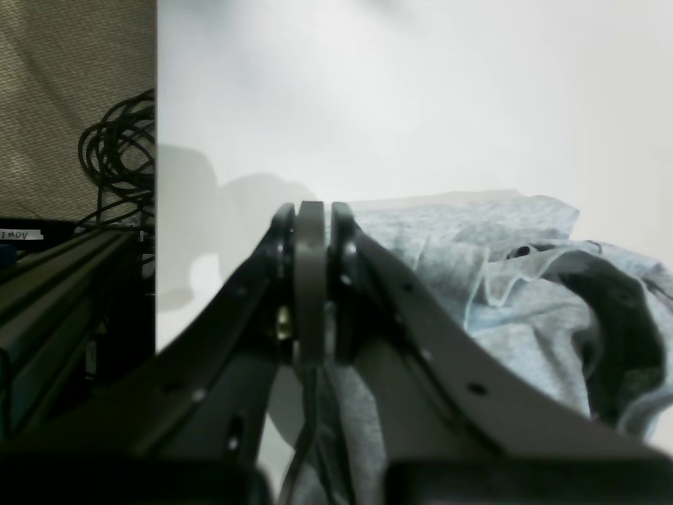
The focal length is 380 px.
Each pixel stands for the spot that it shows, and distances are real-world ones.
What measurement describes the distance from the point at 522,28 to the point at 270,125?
14.3cm

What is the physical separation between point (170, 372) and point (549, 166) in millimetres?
227

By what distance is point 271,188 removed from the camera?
17.1 cm

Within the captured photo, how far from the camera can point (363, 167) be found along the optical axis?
0.182m

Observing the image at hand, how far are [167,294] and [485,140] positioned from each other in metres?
0.175

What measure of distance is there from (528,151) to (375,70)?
0.100m

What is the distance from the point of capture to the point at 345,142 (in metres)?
0.177

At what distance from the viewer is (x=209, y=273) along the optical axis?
17.3cm

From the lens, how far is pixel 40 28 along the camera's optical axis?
67.4 centimetres

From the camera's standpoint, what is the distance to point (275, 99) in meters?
0.165

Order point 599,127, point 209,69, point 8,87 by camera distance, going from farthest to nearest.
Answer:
point 8,87 > point 599,127 > point 209,69

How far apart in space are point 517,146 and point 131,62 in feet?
2.507

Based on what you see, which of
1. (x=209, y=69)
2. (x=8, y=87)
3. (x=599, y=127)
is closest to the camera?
(x=209, y=69)

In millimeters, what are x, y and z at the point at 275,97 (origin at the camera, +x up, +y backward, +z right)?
(66, -165, -26)

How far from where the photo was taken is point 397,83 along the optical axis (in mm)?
181

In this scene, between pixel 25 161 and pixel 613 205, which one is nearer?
pixel 613 205

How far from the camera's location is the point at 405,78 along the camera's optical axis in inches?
7.16

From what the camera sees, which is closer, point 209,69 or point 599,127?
point 209,69

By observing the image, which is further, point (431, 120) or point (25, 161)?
point (25, 161)

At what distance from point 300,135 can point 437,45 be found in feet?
0.269

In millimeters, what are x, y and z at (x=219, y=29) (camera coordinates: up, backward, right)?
(90, -156, -47)

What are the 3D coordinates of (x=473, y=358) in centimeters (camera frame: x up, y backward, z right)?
(-1.7, -6.3, 2.3)

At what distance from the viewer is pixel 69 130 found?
71.3 cm
